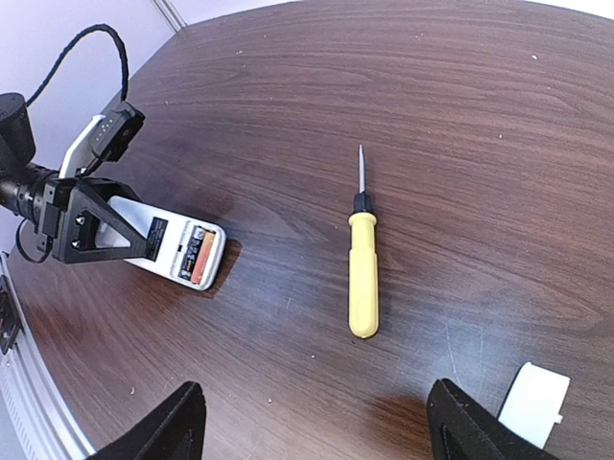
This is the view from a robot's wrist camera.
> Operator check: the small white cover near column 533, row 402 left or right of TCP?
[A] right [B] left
A
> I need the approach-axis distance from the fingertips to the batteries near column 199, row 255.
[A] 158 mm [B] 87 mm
A
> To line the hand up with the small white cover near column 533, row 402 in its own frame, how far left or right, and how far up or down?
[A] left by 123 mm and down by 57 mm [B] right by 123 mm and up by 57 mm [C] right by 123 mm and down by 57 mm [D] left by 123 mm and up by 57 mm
C
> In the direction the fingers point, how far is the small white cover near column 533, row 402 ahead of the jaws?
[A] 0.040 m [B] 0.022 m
B
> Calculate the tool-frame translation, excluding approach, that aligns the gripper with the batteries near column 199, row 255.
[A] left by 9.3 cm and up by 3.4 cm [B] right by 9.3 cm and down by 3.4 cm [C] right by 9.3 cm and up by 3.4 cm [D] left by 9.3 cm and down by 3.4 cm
D
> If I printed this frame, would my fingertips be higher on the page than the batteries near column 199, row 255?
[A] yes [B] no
B
